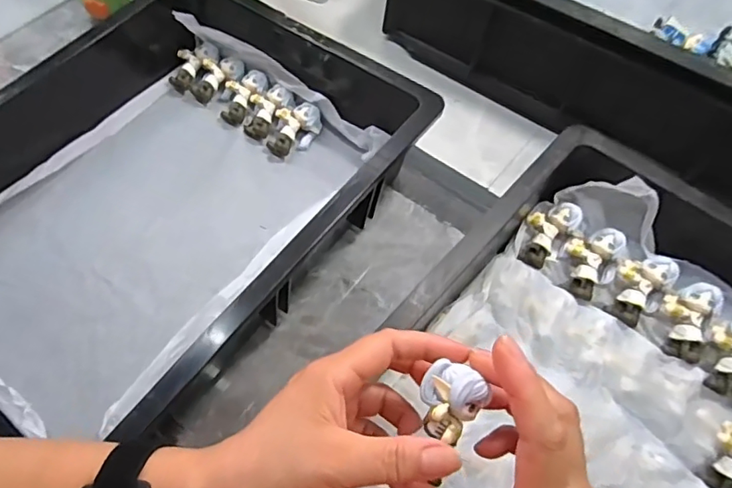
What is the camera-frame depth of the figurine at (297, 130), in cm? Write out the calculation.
Edges: (283, 108), (283, 159)
Actual span across the view ≈ 5.3 cm
Span in pixels = 159 − 108 = 51 px
Focal length ≈ 520 px
Depth = focal length × actual span / span in pixels = 520 × 5.3 / 51 = 54.0 cm
